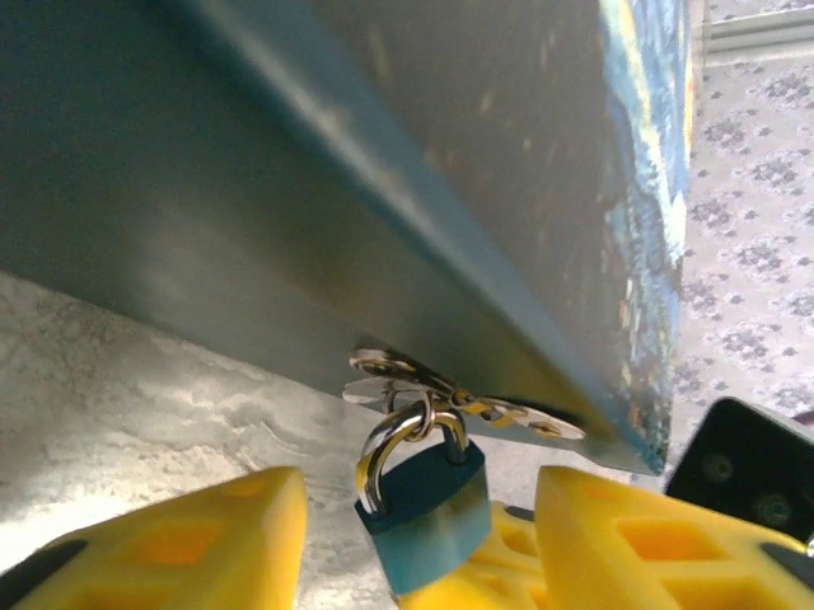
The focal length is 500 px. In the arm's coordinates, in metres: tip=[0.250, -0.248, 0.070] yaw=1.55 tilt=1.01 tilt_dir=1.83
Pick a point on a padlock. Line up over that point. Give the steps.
Padlock: pixel (425, 514)
Spot straight below the gripper: (420, 493)
Offset right in the image ≈ -0.004 m
Offset up in the image ≈ 0.000 m
Image right, in the arm's axes = (cos(yaw), sin(yaw)) = (cos(1.55), sin(1.55)) = (0.021, 1.000)
Image up, in the arm's axes = (-sin(yaw), cos(yaw)) = (-1.000, 0.021)
Move = offset right × image right + offset up × image up = -0.004 × (0.021, 1.000) + 0.000 × (-1.000, 0.021) = (0.000, -0.004) m
Target = tip + move = (0.250, -0.248) + (0.000, -0.004) = (0.250, -0.252) m
Length of the move = √(0.000² + (-0.004)²) = 0.004 m
Lined up before moving (within 0.02 m)? 0.004 < 0.02, so yes
